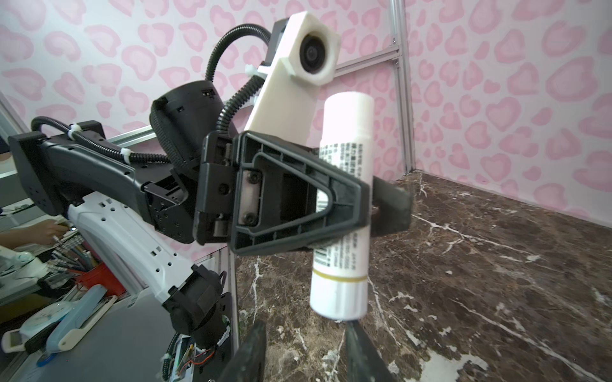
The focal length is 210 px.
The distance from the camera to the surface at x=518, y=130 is 51 cm.
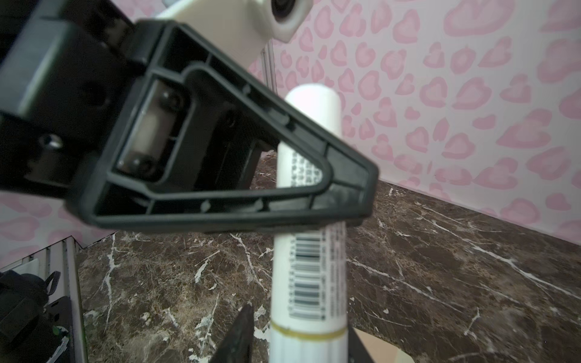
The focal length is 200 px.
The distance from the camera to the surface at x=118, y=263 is 45 cm.
